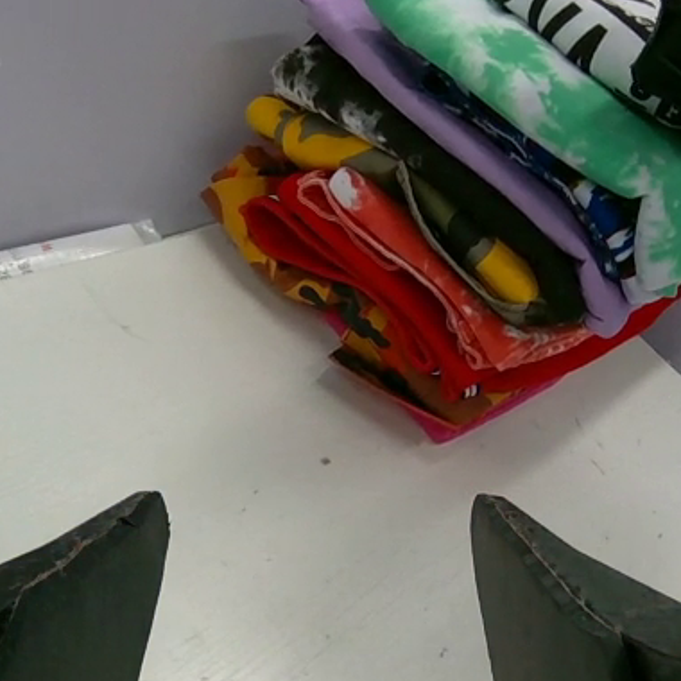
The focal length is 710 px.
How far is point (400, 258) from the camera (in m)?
0.435
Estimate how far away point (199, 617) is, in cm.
37.4
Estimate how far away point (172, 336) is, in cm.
48.1
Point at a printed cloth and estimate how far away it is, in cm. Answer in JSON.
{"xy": [312, 76], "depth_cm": 43.2}
